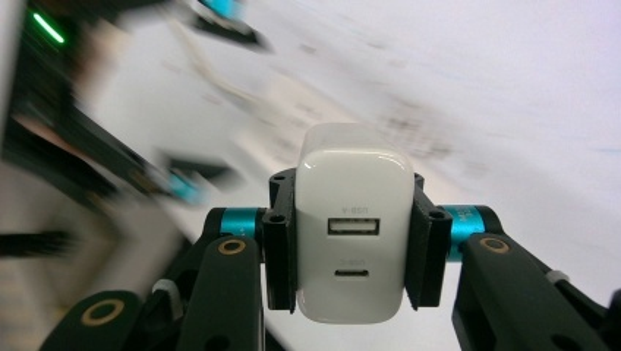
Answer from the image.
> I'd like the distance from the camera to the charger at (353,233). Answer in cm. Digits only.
8.5
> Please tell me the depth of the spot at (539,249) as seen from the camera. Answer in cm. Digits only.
24.1
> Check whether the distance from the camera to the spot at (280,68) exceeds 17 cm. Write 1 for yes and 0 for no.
1
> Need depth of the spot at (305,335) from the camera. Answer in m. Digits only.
0.304
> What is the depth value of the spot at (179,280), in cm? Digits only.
7.0
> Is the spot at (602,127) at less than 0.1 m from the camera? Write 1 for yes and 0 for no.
0
